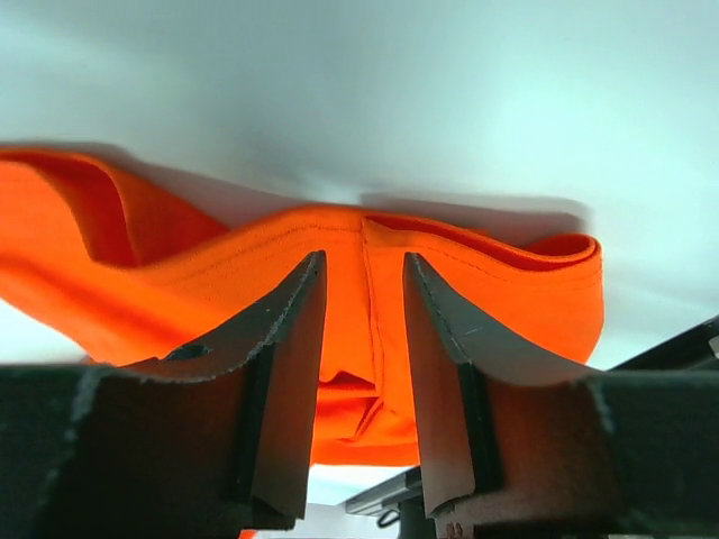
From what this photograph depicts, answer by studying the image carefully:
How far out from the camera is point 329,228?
0.17m

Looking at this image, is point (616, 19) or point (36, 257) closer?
point (616, 19)

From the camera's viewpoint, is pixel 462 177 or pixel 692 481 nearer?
pixel 692 481

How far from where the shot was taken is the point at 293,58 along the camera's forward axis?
0.449 feet

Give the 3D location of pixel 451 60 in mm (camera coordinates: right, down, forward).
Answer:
(31, -63, 133)

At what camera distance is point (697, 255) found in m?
0.18

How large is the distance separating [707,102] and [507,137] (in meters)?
0.06

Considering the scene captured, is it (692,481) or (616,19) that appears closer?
(692,481)

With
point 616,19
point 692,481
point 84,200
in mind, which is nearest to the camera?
point 692,481

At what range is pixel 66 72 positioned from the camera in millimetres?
147

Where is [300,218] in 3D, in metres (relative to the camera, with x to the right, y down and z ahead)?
(-0.020, -0.020, 0.172)

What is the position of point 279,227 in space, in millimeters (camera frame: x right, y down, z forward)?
(-28, -16, 173)

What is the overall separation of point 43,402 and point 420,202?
0.486ft

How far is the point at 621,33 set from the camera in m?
0.12

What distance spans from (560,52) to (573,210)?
0.201ft

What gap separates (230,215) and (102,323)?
0.10m

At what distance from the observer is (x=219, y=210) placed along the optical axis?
18.2 centimetres

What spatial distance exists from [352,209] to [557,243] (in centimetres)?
8.3

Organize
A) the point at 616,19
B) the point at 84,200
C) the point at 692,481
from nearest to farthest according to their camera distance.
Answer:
the point at 692,481
the point at 616,19
the point at 84,200

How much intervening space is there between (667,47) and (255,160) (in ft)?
0.45

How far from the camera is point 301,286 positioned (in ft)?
0.38

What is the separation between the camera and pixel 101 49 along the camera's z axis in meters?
0.14

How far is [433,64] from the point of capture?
0.13 m
